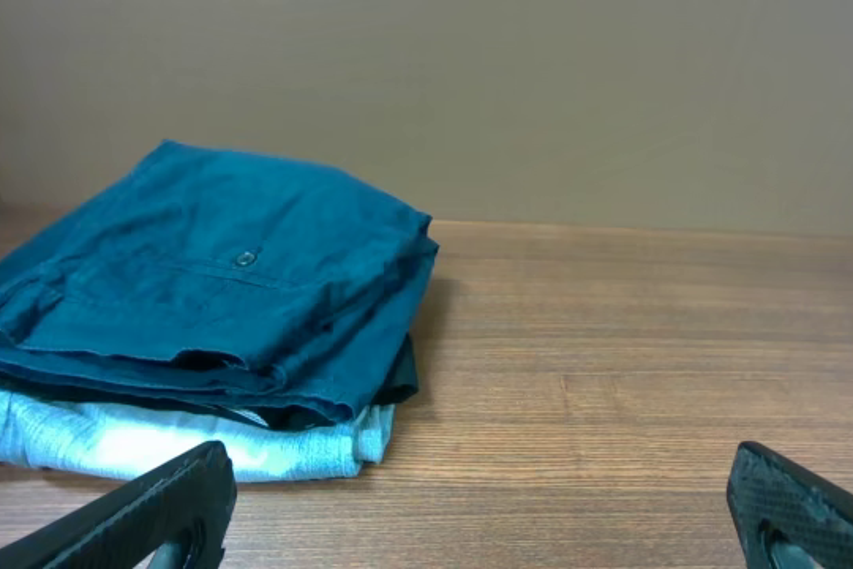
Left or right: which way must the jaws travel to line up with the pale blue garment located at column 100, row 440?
From what I can see, left.

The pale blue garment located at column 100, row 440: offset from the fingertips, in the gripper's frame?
Shift 20.9 cm left, 12.4 cm down and 13.9 cm forward.

